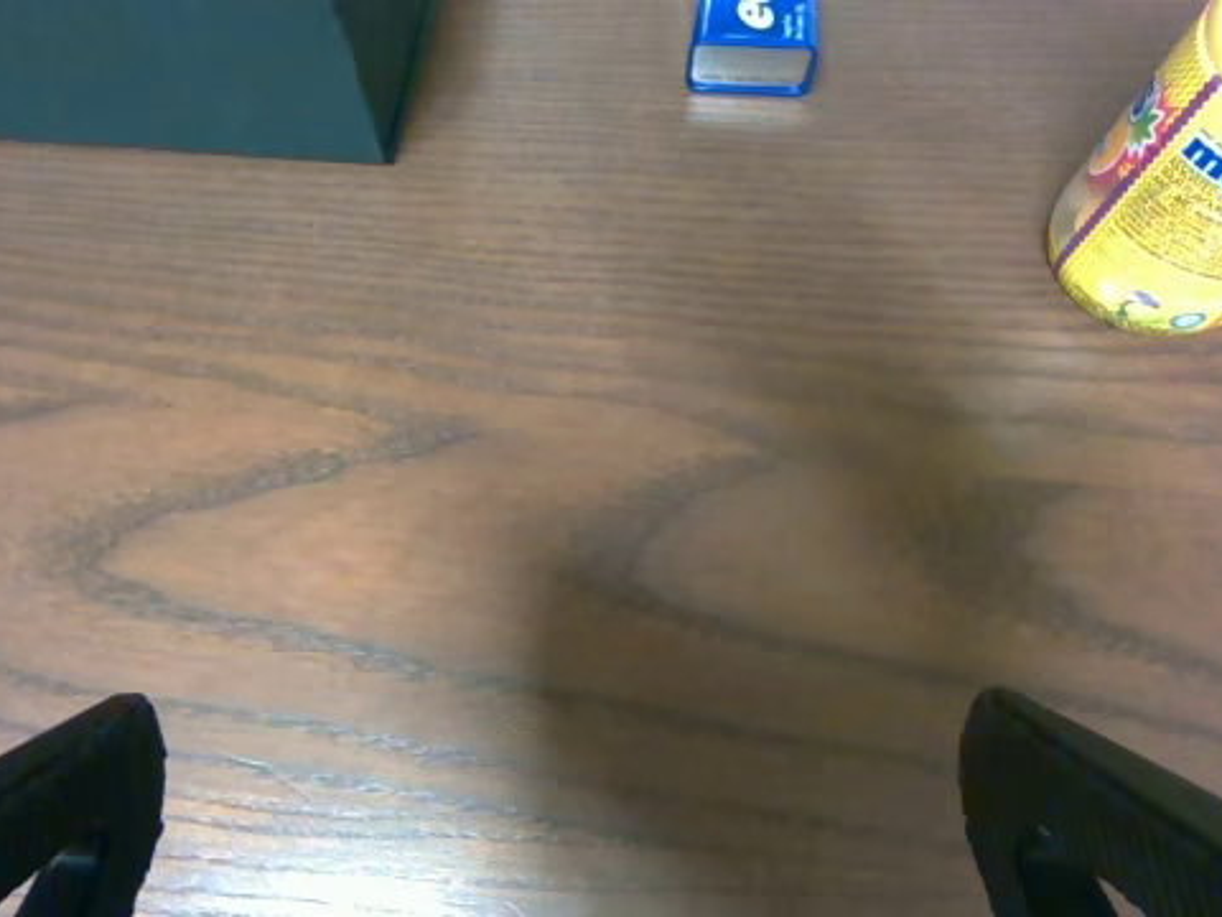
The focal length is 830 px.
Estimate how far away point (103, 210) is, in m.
0.261
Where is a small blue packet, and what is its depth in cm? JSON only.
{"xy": [752, 52], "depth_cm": 24.9}
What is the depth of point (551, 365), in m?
0.232
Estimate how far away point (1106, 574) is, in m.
0.203
